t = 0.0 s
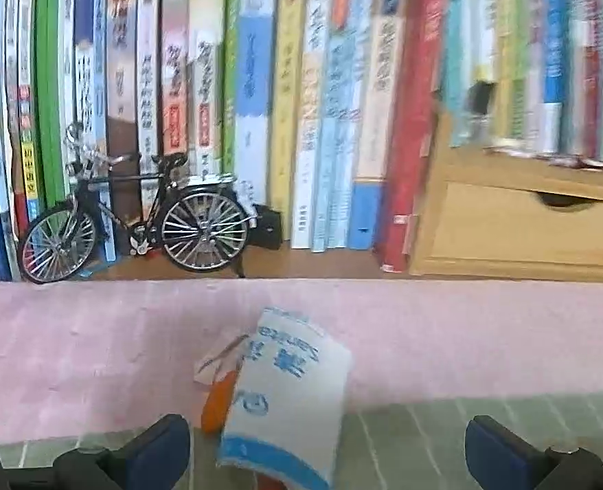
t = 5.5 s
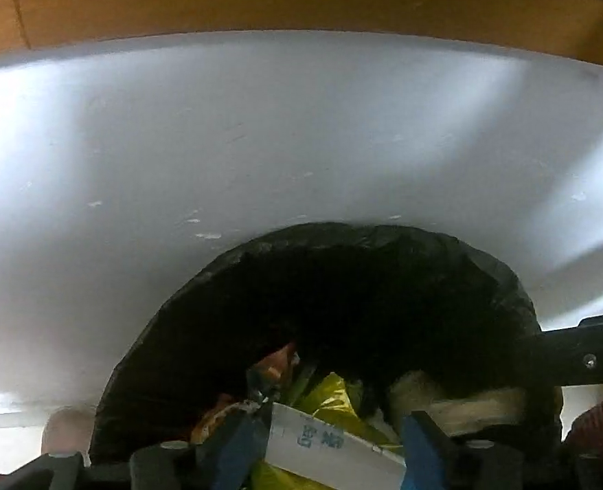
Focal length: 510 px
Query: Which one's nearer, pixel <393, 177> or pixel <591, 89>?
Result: Pixel <591, 89>.
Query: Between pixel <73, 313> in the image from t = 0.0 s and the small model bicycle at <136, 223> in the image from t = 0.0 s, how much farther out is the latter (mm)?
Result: ~49mm.
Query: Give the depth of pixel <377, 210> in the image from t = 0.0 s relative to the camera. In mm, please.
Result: ~409mm.
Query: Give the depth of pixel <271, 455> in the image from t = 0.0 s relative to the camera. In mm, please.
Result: ~208mm.
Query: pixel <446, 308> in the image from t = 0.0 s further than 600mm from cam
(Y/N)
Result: N.
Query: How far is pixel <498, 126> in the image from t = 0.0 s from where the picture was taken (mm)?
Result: ~403mm.
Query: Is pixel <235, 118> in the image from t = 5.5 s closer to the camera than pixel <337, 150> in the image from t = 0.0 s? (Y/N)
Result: Y.
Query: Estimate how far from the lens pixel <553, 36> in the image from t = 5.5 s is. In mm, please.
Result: ~174mm.
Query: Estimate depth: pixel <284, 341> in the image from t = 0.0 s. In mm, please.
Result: ~273mm.
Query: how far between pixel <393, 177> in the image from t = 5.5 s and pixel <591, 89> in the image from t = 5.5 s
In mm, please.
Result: ~116mm.
